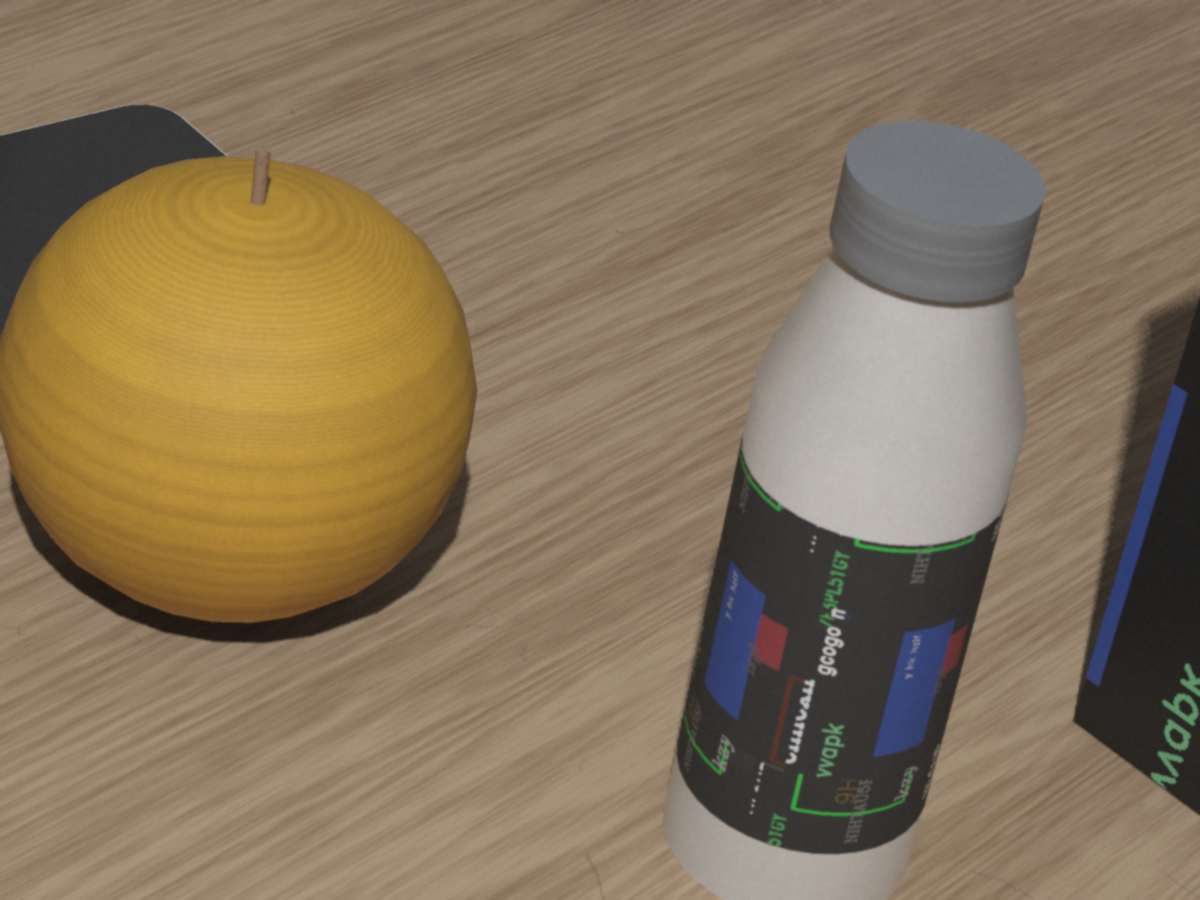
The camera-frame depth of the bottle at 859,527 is 506 millimeters.
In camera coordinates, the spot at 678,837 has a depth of 558 millimeters.
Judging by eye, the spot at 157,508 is 550 millimeters from the camera.
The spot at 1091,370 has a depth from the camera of 704 millimeters.
